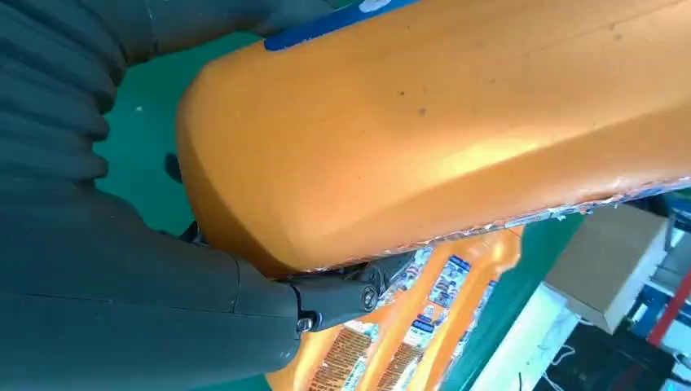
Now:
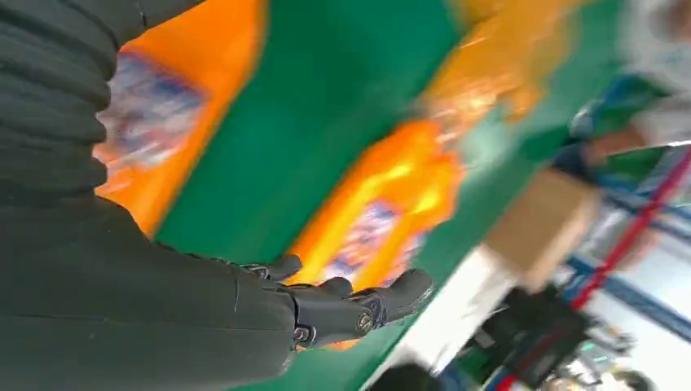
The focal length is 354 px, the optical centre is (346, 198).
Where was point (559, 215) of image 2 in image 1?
[632, 247]
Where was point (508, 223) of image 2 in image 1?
[575, 259]
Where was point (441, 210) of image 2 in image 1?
[513, 257]
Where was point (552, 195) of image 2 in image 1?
[621, 226]
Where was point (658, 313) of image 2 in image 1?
out of view
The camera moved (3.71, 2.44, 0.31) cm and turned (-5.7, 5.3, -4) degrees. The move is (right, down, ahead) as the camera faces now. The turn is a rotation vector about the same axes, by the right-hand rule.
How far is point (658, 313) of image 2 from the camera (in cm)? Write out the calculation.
Match in image 1: out of view, so can't triangulate
Estimated depth ≈ 167.4 cm
